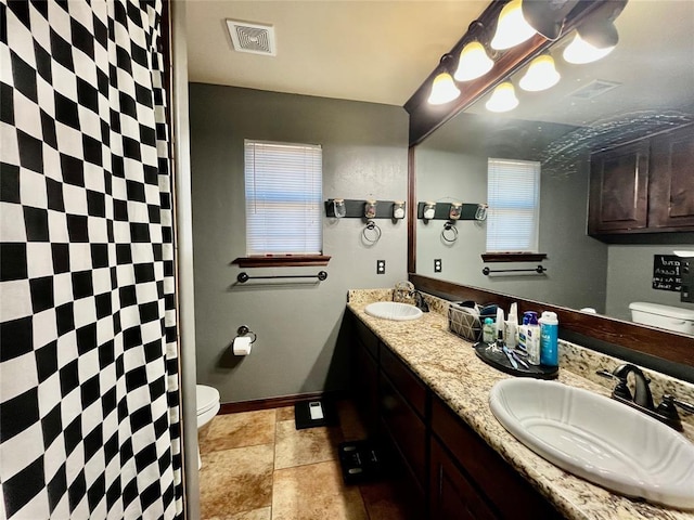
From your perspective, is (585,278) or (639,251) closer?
(639,251)

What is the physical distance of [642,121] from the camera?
36.0 inches

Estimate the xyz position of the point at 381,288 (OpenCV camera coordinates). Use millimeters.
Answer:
(298, 251, 2367)

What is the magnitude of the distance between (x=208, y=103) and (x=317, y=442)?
253 cm

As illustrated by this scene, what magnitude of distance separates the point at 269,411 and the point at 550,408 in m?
1.94

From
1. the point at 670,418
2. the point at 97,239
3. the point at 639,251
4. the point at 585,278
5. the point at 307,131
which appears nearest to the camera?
the point at 97,239

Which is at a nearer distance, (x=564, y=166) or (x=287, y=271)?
(x=564, y=166)

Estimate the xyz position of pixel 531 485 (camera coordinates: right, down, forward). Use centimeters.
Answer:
(40, 49, 59)

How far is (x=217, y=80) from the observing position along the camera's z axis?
1974 mm

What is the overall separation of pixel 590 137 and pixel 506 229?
2.10ft

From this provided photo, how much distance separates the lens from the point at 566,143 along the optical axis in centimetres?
122

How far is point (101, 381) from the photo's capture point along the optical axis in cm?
57

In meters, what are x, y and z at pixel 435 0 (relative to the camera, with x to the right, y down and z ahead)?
(0.42, -1.24, 1.30)

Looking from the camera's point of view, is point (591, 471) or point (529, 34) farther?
point (529, 34)

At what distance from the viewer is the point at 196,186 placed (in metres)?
2.00

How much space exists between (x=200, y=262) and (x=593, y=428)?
227 cm

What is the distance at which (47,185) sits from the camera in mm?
447

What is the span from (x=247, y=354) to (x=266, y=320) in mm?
296

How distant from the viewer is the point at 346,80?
1962 millimetres

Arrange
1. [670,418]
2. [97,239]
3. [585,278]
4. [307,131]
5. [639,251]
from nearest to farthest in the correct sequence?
1. [97,239]
2. [670,418]
3. [639,251]
4. [585,278]
5. [307,131]

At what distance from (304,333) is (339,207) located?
1072mm

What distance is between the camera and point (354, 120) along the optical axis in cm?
224

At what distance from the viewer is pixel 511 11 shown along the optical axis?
112 centimetres
